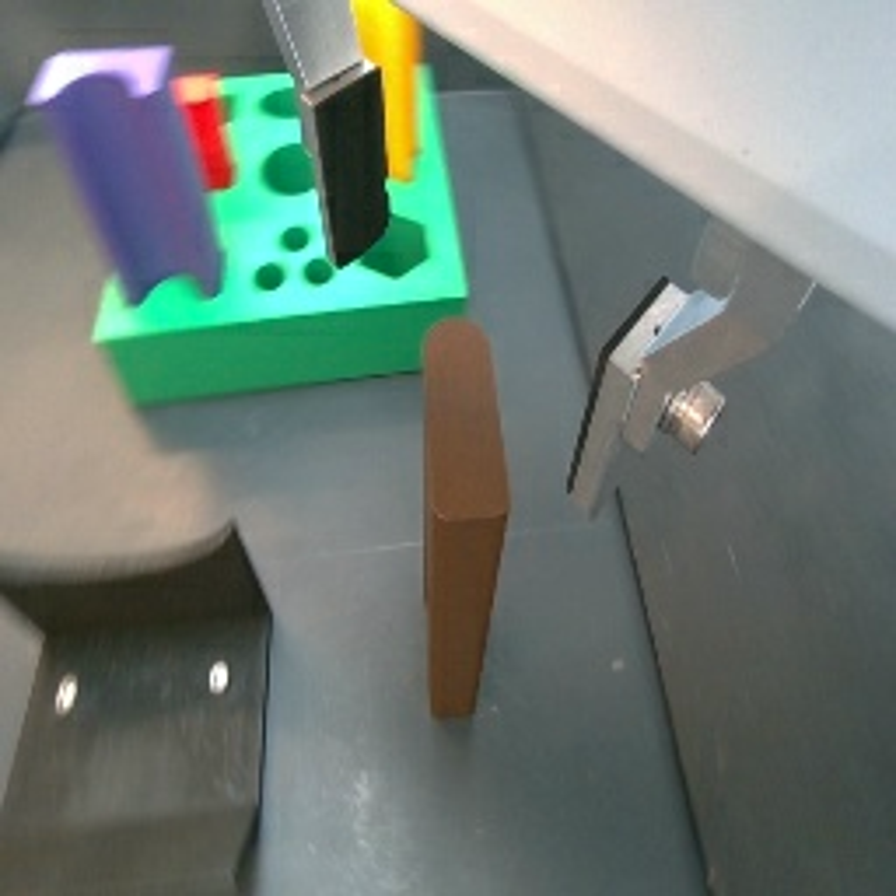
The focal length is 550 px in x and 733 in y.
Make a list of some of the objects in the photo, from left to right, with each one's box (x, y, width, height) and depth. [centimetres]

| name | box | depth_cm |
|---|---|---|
| black metal bracket | [0, 525, 270, 371] | 26.3 |
| purple plastic block | [28, 46, 192, 258] | 28.9 |
| green block with holes | [94, 70, 375, 332] | 34.1 |
| red block | [172, 74, 62, 115] | 35.7 |
| yellow block | [354, 0, 70, 182] | 34.1 |
| brown block | [424, 318, 87, 400] | 16.3 |

